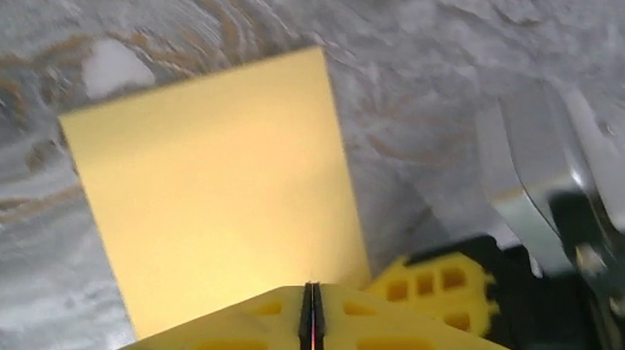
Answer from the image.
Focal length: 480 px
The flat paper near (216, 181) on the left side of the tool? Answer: yep
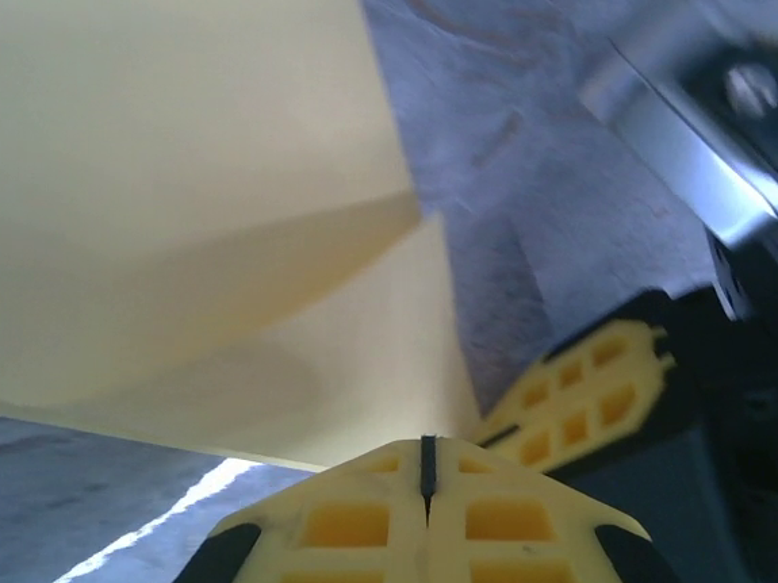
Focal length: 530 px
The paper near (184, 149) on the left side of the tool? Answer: yep
